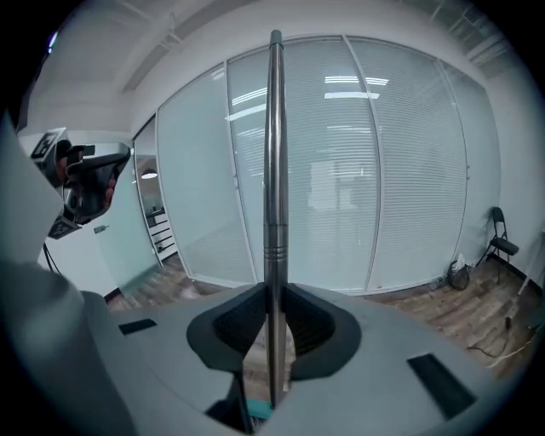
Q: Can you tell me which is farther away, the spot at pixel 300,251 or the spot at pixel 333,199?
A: The spot at pixel 300,251
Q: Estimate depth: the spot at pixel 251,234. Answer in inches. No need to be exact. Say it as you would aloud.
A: Forty-two inches
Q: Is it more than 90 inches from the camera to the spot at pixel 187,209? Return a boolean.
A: False
